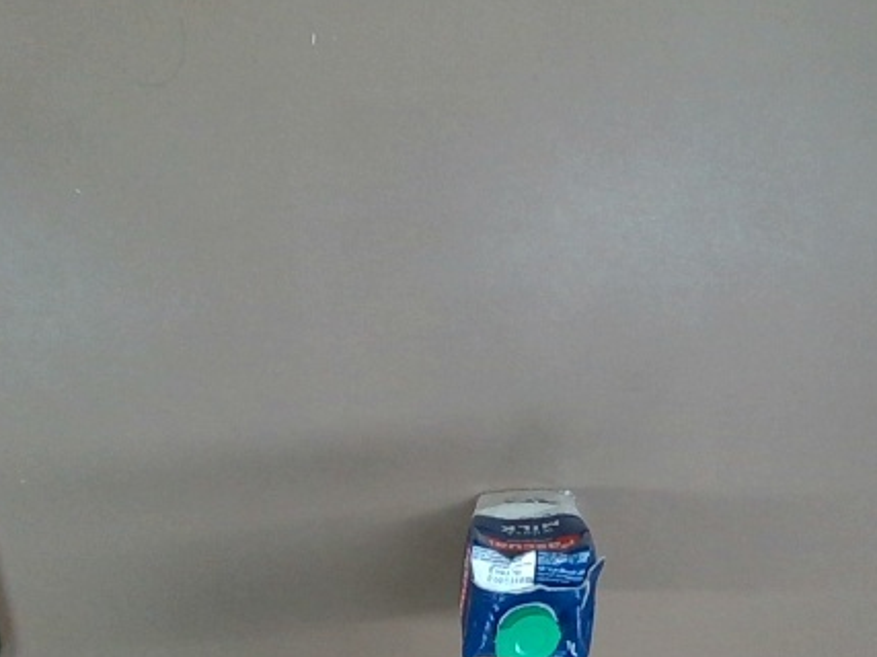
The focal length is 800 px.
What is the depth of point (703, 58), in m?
0.562
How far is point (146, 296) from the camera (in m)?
0.584
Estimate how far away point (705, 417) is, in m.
0.604
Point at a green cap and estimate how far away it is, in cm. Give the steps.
Position in the image: (528, 635)
Opposite edges: (498, 634), (559, 634)
Span in the image = 559 - 498 = 61 px
Actual span: about 3.2 cm
Depth = focal length * actual span / span in the image = 800 * 3.2 / 61 = 42.0 cm
